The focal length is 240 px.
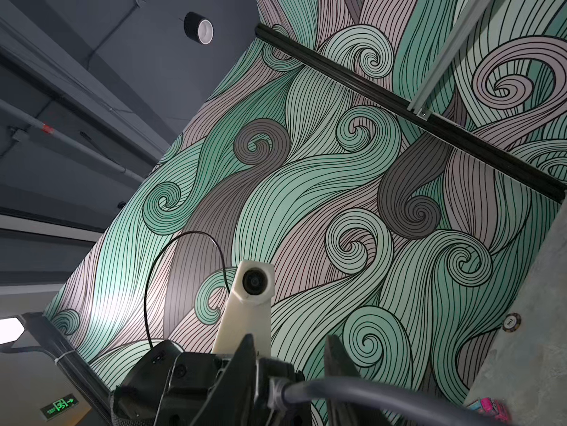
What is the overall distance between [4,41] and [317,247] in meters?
2.442

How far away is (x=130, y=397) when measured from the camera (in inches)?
8.26

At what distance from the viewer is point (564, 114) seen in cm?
44.3

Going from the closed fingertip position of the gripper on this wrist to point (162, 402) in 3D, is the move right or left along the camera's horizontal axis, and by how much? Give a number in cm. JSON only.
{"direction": "left", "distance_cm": 8.2}

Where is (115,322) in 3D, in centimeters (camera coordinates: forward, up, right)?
(64.4, -27.1, -44.9)

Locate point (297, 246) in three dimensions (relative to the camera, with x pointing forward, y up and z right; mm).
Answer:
(623, -82, 38)

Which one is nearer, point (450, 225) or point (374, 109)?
point (450, 225)

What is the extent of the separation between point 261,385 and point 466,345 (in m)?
0.621

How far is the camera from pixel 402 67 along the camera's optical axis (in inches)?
22.94

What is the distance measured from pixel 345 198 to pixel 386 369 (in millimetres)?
380

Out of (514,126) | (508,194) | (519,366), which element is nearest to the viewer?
(519,366)

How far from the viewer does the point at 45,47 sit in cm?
174.0

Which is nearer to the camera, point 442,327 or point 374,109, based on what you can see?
point 442,327

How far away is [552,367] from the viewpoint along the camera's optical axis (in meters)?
0.362

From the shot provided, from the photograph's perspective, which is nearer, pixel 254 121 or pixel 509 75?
pixel 509 75

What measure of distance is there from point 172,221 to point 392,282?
606mm

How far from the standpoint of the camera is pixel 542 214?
1.830 ft

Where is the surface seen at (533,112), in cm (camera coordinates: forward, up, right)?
(47.4, 19.0, 50.5)

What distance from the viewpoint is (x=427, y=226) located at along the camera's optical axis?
1.938ft

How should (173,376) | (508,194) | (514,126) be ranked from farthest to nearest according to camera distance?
1. (508,194)
2. (514,126)
3. (173,376)

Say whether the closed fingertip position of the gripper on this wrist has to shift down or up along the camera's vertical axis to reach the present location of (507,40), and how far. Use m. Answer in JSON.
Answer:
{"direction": "up", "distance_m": 0.336}

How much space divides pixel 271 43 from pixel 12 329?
0.989 metres

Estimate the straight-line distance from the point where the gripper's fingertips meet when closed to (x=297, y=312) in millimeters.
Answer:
522

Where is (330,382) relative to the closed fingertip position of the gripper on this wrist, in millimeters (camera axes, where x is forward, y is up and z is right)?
(-27, 4, 12)

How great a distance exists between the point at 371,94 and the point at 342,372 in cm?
72.7

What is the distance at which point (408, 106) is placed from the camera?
2.090 ft

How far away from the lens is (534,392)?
1.200ft
